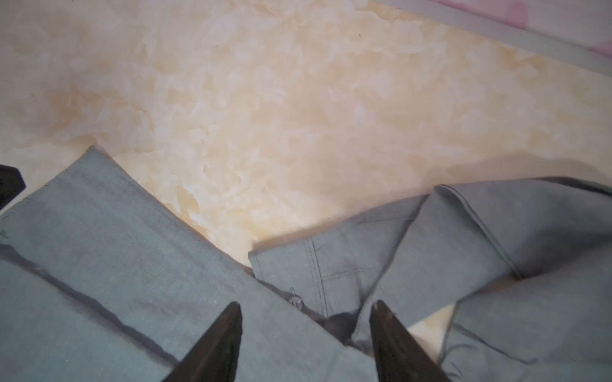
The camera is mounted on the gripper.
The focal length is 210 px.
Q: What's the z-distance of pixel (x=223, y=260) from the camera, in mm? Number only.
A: 181
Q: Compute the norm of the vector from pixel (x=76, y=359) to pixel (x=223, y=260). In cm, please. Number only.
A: 14.5
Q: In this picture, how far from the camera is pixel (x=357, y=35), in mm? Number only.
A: 194
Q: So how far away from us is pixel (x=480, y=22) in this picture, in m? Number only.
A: 0.193
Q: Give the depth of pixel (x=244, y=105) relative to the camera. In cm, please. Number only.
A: 19.4
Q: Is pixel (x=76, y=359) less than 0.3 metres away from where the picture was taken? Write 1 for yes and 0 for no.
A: 1
